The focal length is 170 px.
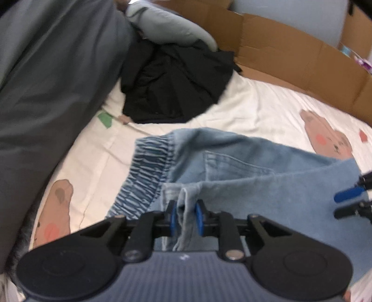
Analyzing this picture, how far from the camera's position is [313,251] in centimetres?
5.2

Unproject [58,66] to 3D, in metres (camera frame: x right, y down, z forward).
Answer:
(-0.232, -0.183, 0.217)

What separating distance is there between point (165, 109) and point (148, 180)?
187 millimetres

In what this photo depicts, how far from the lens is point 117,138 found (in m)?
0.311

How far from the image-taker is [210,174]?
216 mm

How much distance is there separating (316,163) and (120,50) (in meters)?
0.467

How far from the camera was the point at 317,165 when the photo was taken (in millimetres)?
259

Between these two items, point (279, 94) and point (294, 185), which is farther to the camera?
point (279, 94)

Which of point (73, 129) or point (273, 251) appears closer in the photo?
point (273, 251)

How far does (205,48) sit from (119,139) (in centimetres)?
27.6

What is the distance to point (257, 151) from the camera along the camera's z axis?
0.257 metres

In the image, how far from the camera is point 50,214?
23.5 centimetres

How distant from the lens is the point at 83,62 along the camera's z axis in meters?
0.256

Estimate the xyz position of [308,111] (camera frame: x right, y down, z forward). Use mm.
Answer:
(338, -143, 365)

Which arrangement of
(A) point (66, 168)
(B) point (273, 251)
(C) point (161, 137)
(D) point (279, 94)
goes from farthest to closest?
(D) point (279, 94) → (A) point (66, 168) → (C) point (161, 137) → (B) point (273, 251)

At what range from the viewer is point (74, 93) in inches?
10.73

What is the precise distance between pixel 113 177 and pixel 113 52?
267mm
